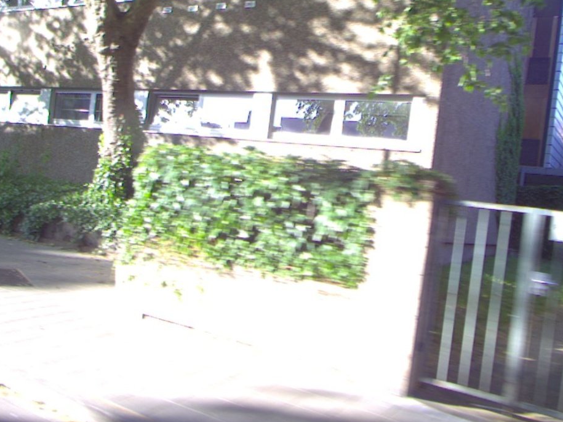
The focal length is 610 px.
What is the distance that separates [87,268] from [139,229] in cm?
344

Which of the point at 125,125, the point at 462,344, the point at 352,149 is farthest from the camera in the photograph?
the point at 352,149

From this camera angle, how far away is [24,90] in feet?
69.9

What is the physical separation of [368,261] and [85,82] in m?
16.4

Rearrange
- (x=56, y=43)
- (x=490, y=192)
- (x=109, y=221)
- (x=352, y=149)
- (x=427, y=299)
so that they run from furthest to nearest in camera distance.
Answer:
(x=56, y=43)
(x=490, y=192)
(x=352, y=149)
(x=109, y=221)
(x=427, y=299)

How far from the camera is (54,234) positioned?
1142 centimetres

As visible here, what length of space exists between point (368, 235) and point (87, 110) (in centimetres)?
1856

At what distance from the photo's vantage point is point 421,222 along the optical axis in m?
4.69

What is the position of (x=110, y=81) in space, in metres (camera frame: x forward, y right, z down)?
(12.03, -3.41, -2.48)

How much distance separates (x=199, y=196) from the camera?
5.82 m

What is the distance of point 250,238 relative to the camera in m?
5.58

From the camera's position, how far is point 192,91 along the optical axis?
671 inches

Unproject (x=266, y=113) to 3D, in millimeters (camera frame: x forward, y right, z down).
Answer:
(15691, -396, -2415)

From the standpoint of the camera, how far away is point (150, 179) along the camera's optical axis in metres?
6.11

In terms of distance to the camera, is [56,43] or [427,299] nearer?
[427,299]

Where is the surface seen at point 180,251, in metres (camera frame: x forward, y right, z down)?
(5.89, -0.98, 0.38)

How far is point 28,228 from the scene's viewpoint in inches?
455

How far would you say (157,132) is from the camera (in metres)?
17.6

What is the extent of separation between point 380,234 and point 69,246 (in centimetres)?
765

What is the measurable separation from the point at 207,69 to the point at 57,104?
672 cm

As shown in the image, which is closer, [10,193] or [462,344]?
[462,344]

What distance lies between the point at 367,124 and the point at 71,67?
9598 millimetres

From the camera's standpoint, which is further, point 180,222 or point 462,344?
point 462,344
